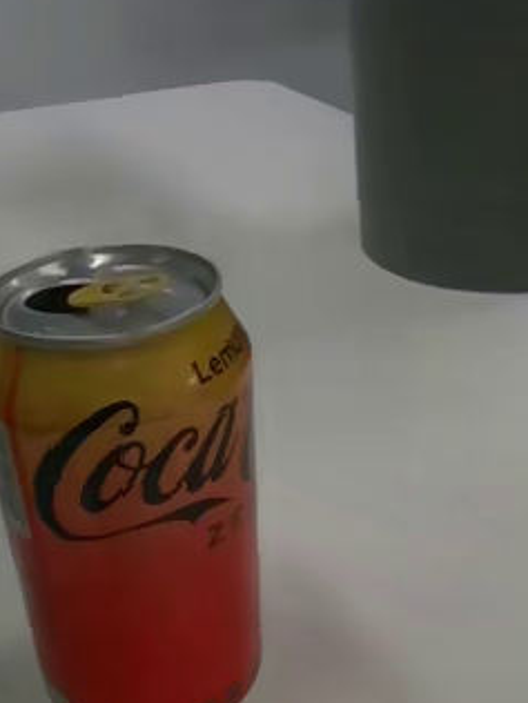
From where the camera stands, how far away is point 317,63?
1.791 meters

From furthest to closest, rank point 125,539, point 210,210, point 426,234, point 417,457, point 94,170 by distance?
point 94,170, point 210,210, point 426,234, point 417,457, point 125,539

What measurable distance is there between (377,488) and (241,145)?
1.752 ft

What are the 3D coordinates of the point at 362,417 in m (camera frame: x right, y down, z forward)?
(0.043, 0.030, 0.388)

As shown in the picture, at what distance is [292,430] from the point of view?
0.379 m

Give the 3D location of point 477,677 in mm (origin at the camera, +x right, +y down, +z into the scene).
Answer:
(63, 96, 250)

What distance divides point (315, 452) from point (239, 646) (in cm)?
14.1

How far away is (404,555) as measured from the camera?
0.302m

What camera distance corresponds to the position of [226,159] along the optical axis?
780 mm

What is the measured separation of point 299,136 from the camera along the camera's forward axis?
0.837m

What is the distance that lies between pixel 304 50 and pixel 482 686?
166.1 centimetres

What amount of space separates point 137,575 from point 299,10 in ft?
5.511

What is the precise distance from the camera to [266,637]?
26.5cm

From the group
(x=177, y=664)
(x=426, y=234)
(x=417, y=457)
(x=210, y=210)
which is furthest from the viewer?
(x=210, y=210)

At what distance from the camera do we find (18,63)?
160.1cm

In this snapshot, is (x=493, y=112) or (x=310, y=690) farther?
(x=493, y=112)

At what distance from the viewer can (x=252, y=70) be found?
5.745 ft

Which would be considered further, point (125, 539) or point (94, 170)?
point (94, 170)

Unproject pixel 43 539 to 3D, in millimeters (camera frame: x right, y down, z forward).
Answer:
(-50, 43, 194)

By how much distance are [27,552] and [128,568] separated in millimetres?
25

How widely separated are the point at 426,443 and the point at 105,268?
7.77 inches

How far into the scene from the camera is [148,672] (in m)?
0.213

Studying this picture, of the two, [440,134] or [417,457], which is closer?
[417,457]
